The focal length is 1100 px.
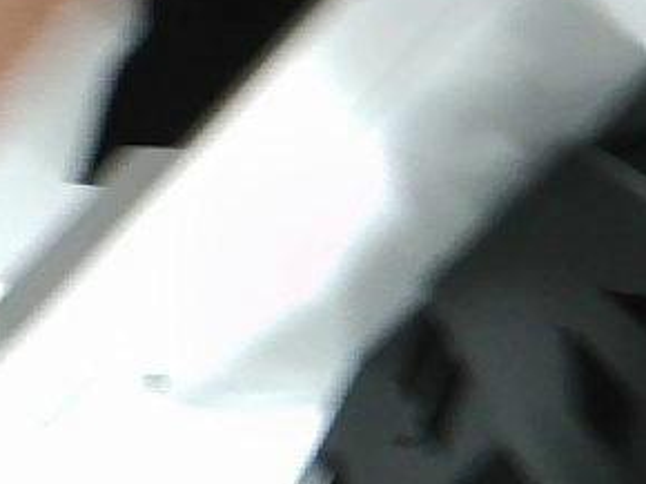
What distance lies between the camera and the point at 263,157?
16.75 inches

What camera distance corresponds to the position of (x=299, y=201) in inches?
17.33

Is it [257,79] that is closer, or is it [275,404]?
[257,79]

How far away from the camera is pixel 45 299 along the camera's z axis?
44.1 cm

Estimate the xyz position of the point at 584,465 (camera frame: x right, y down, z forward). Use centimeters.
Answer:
(7.0, 6.0, 29.5)

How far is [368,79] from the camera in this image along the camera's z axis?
42.1cm

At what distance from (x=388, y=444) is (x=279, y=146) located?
0.12 metres

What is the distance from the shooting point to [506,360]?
14.35 inches

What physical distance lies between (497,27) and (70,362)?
0.22 m

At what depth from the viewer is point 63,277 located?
440 mm

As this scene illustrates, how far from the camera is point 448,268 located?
0.45 metres

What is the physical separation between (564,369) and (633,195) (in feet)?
0.25

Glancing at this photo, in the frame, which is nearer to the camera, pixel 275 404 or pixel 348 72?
pixel 348 72

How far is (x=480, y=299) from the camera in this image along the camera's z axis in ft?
1.35

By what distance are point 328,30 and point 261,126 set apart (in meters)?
0.04

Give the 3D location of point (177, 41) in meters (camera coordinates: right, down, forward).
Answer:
(-0.065, -0.089, 0.489)

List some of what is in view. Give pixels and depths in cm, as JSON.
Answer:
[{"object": "pale grey bracket", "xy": [266, 235], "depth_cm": 44.4}]
